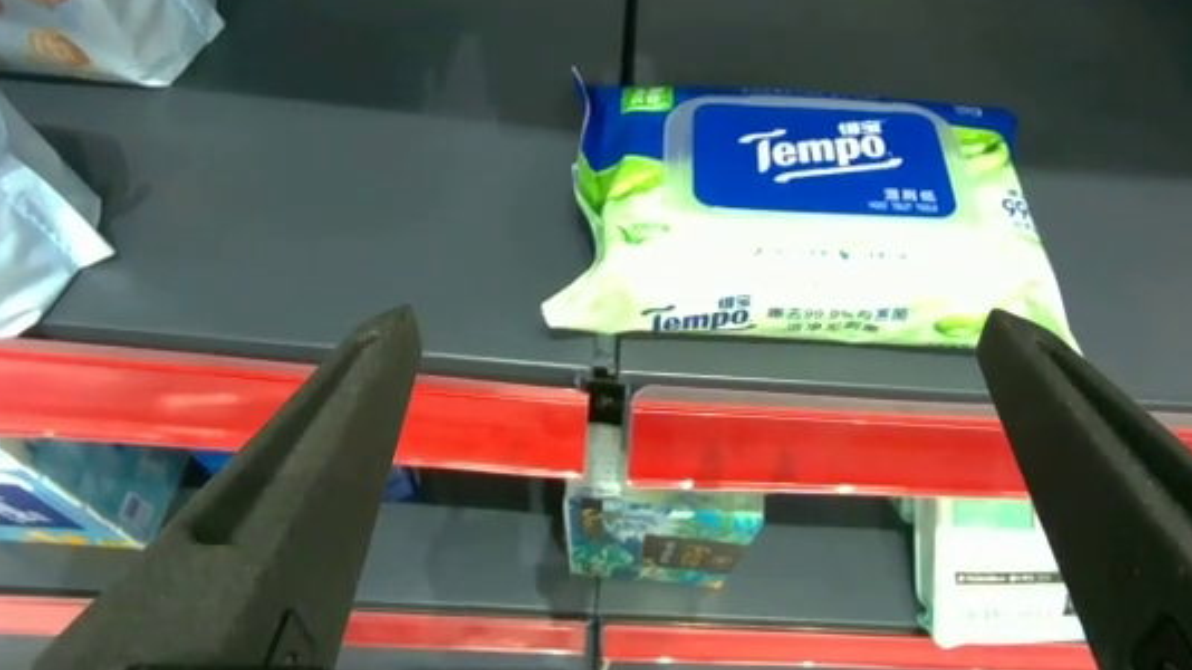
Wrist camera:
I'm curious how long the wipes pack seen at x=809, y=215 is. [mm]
175 millimetres
